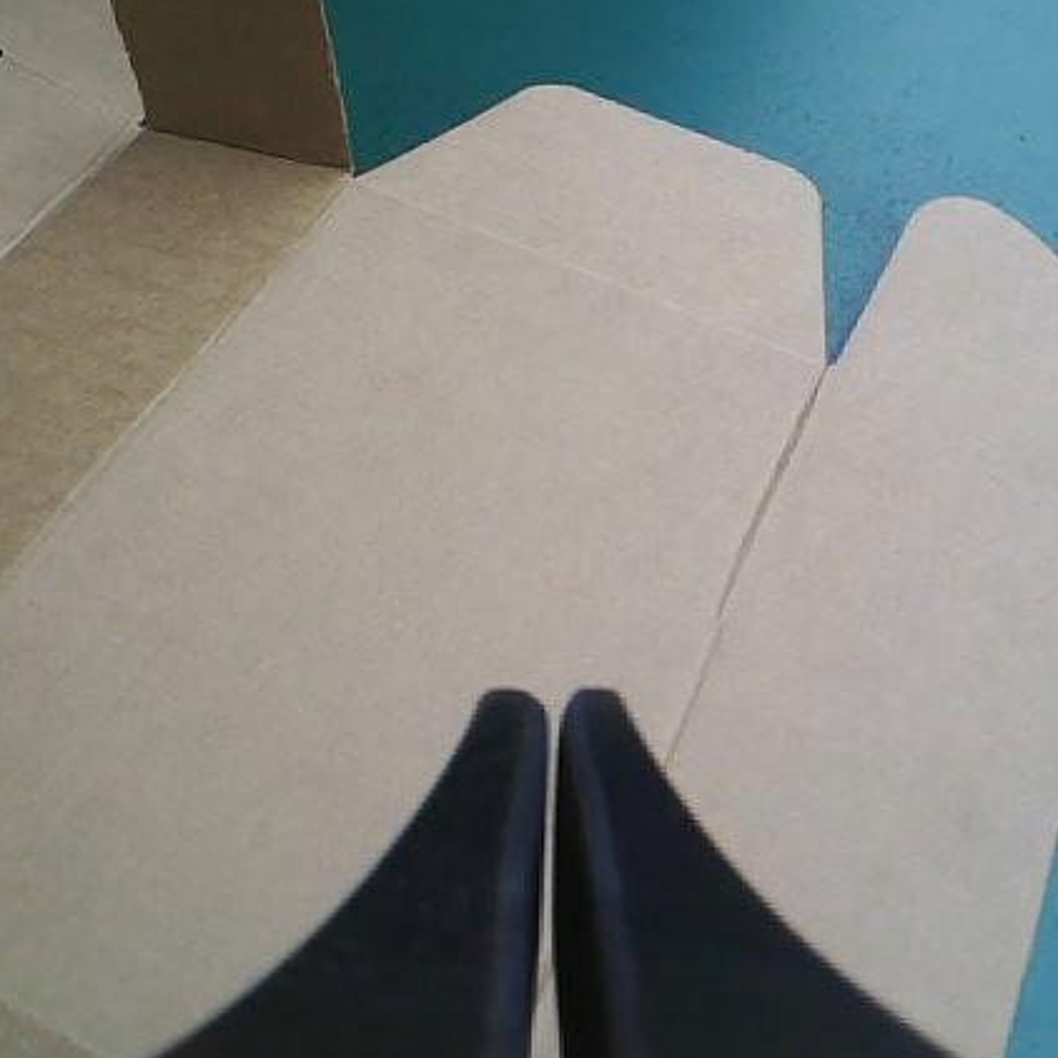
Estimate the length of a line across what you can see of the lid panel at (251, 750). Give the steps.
Physical span: about 27.1 cm
Edge pixels: (23, 1008), (650, 302)
Apparent span = sqrt((650 - 23)^2 + (1008 - 302)^2) = 944 px
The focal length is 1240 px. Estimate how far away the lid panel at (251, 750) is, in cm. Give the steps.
Distance from the camera = focal length * physical span / apparent span = 1240 * 27.1 / 944 = 35.6 cm
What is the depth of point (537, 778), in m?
0.100
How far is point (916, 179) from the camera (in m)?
0.478
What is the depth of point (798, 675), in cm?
33.6
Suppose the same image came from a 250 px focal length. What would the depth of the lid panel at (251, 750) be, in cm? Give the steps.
Distance from the camera = focal length * physical span / apparent span = 250 * 27.1 / 944 = 7.2 cm
